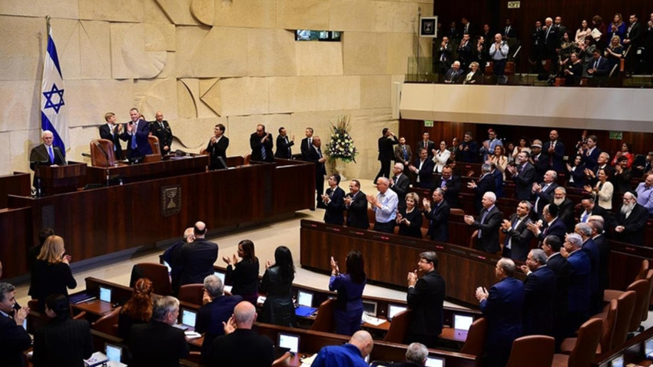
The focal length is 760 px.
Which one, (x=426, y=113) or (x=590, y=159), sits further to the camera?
(x=426, y=113)

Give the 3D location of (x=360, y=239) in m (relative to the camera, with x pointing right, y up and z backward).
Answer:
(0.50, -0.81, -11.09)

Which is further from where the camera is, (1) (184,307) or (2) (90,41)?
(2) (90,41)

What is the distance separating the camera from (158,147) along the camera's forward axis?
43.5 feet

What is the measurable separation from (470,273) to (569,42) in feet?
30.9

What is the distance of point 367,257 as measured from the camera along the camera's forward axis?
11.1 meters

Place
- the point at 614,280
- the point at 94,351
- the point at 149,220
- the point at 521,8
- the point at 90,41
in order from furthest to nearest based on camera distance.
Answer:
the point at 521,8, the point at 90,41, the point at 149,220, the point at 614,280, the point at 94,351

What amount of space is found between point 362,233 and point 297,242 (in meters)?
2.37

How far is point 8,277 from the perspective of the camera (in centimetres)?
1017

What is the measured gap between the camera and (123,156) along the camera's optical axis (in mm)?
14000

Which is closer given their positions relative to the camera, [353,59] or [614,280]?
[614,280]

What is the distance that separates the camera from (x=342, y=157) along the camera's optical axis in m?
19.0

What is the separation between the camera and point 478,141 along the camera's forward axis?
20.7 metres

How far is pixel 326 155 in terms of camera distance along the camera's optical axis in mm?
19375

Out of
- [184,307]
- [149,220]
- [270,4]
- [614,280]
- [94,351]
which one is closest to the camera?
[94,351]

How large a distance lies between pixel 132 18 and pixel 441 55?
8.62 metres

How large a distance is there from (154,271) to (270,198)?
5986 mm

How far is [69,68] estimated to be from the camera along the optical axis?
46.2 feet

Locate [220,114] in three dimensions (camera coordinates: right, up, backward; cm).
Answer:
(-233, 154, -1686)

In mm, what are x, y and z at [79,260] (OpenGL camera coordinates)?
(-3643, -1139, -11250)

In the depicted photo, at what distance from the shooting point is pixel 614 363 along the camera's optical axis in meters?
6.18

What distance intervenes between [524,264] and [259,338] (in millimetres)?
4547

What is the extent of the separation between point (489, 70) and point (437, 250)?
9.94m
